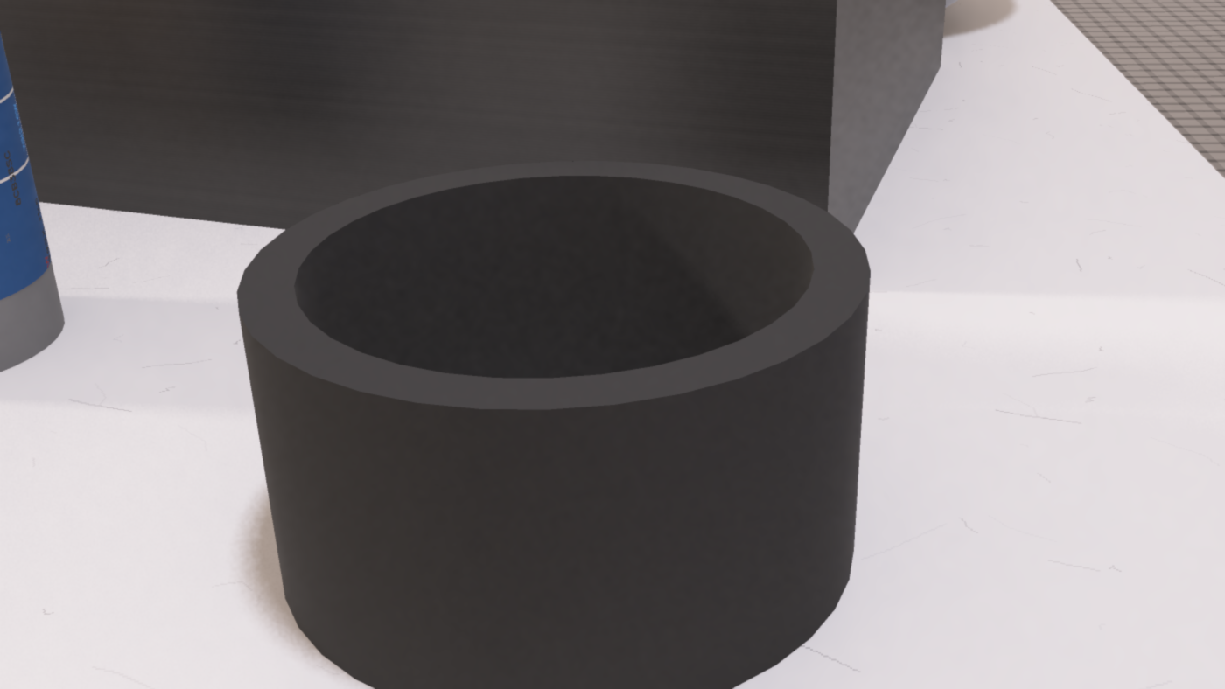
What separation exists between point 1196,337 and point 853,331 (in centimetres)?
13.0

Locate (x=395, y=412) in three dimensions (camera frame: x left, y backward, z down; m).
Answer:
(0.026, -0.166, 0.008)

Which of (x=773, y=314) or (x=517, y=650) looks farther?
(x=773, y=314)

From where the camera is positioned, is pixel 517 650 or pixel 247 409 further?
pixel 247 409

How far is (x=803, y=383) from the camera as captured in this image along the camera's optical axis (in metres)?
0.176

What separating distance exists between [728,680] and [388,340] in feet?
0.280

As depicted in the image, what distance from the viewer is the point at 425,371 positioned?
6.75 inches

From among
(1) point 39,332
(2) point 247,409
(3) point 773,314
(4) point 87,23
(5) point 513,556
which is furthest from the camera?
(4) point 87,23

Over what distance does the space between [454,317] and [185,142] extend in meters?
0.143

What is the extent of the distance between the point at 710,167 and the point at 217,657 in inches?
6.21

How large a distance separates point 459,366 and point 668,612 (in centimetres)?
8.3

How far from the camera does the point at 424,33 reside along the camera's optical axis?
12.38 inches

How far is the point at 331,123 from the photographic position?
0.333 metres

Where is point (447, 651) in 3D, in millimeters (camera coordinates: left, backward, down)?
(22, -180, 40)

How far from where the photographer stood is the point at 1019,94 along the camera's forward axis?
1.454ft

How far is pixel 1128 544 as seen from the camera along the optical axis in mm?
217

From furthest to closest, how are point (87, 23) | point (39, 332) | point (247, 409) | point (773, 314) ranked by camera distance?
1. point (87, 23)
2. point (39, 332)
3. point (247, 409)
4. point (773, 314)

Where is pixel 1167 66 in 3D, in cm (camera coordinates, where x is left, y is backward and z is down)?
(-111.2, -274.3, -55.6)

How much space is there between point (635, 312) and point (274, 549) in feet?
0.245

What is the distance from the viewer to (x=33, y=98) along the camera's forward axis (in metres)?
0.361

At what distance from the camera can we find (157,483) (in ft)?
0.792

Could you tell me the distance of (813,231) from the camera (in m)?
0.211

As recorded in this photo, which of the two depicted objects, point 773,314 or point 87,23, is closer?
point 773,314
